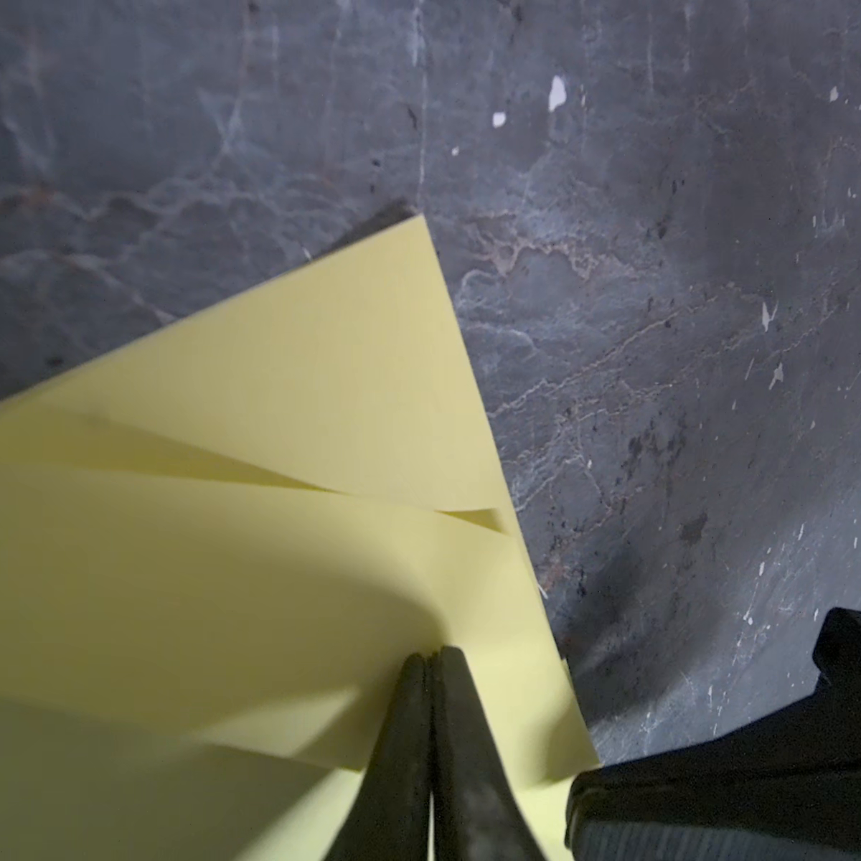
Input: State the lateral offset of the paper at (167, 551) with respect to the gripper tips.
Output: left: 3.5cm
